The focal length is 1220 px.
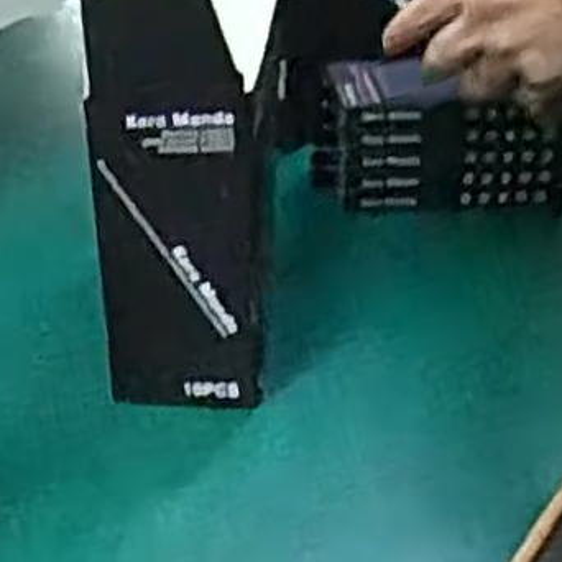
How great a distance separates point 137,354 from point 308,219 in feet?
0.682

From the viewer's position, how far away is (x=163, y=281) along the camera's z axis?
20.92 inches

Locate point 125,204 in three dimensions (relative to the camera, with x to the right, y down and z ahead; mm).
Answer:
(-65, -32, 512)

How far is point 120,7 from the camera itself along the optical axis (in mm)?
468

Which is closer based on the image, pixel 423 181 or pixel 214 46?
pixel 214 46

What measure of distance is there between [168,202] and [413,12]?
17.7 centimetres

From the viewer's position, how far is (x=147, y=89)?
1.594 ft

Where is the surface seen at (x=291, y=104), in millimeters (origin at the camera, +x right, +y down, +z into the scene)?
(6, -108, 764)

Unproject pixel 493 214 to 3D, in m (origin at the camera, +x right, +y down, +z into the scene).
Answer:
(0.121, -0.037, 0.725)

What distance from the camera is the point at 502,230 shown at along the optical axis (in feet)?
2.401

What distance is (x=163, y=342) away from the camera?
1.788 feet

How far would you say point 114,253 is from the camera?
52.4 cm

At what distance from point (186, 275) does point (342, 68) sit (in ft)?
0.818

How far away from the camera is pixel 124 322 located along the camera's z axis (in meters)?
0.540

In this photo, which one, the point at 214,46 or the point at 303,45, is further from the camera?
the point at 303,45

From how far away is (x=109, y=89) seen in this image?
48.7 cm

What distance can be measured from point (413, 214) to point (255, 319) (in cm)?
20.4

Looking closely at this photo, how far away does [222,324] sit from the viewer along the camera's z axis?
542mm

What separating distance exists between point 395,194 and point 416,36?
12.7 centimetres

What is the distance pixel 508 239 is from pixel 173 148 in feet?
0.954
